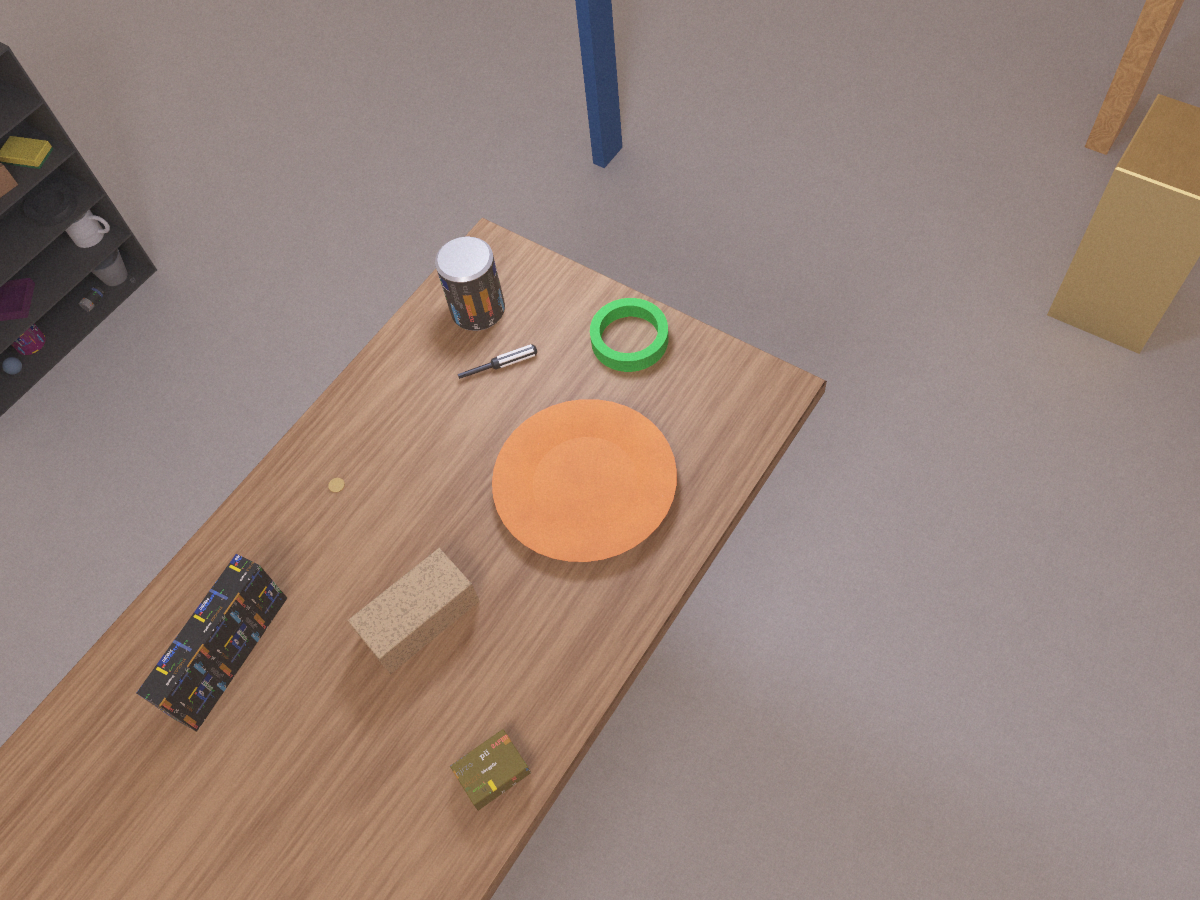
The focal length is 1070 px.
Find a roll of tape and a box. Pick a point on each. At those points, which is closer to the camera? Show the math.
Roll of tape: at (633, 358), depth ≈ 135.9 cm
Box: at (414, 610), depth ≈ 117.7 cm
Depths: 117.7 < 135.9
Answer: box
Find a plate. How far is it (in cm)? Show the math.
Pixel: (584, 480)
Edges: (492, 480), (676, 480)
Size in pixels = 676 − 492 = 184 px
Real size ≈ 22.2 cm
Distance from the camera = focal length × real size ÷ size in pixels = 1070 × 22.2 ÷ 184 = 129.1 cm
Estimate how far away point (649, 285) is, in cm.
265.1
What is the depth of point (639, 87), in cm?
300.8
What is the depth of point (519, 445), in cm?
131.9
